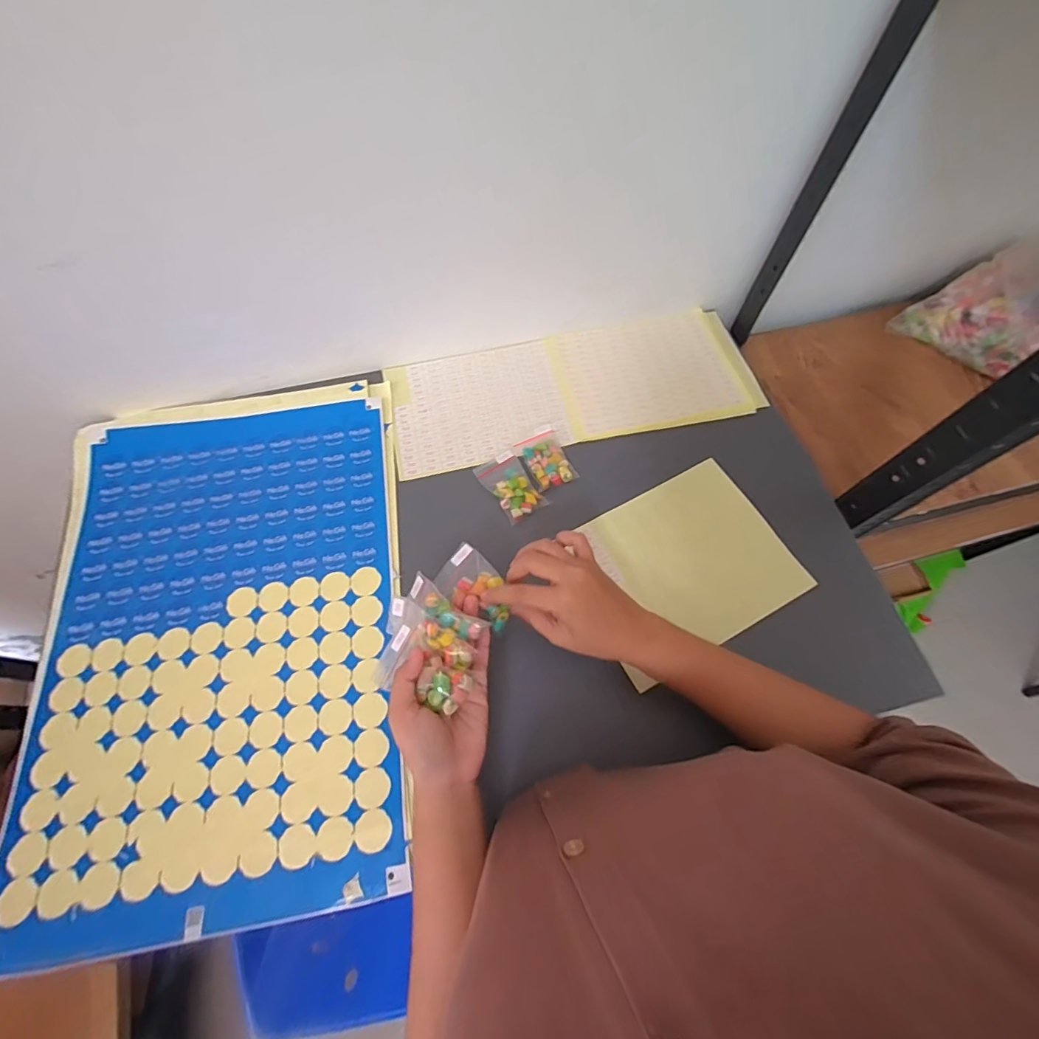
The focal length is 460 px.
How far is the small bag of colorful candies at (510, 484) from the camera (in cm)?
48.9
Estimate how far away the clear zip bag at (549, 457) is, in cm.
50.5
